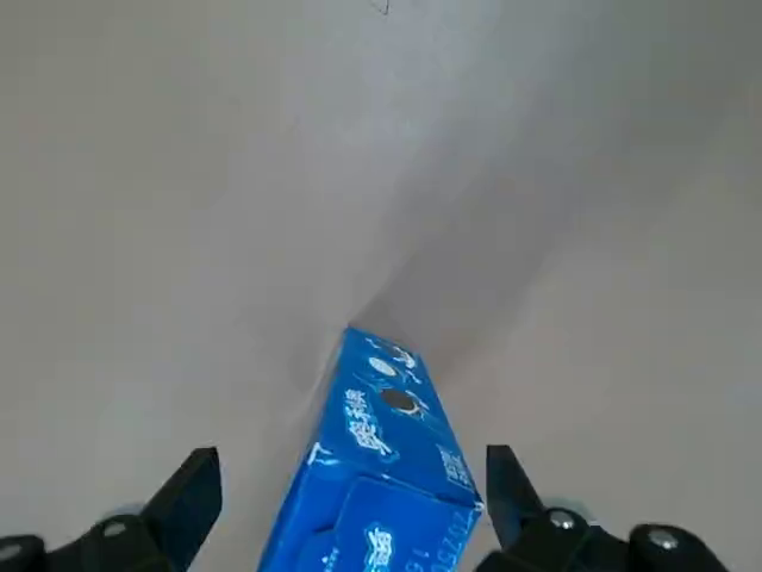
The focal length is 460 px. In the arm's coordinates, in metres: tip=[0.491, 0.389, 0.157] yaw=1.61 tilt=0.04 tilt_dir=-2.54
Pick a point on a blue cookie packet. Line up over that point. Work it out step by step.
Blue cookie packet: pixel (387, 435)
Spot straight below the gripper: (357, 449)
Gap right in the image ≈ 0.010 m
Gap up in the image ≈ 0.007 m
Image right, in the arm's axes = (cos(yaw), sin(yaw)) = (cos(1.61), sin(1.61)) = (-0.039, 0.999)
Image up, in the arm's axes = (-sin(yaw), cos(yaw)) = (-0.999, -0.039)
Move = gap right · image right + gap up · image up = 0.010 · (-0.039, 0.999) + 0.007 · (-0.999, -0.039) = (-0.007, 0.010) m
New position = tip + move = (0.491, 0.389) + (-0.007, 0.010) = (0.484, 0.399) m
Length of the move = √((-0.007)² + 0.010²) = 0.012 m
Lined up to begin with (within 0.02 m)? 0.012 < 0.02, so yes
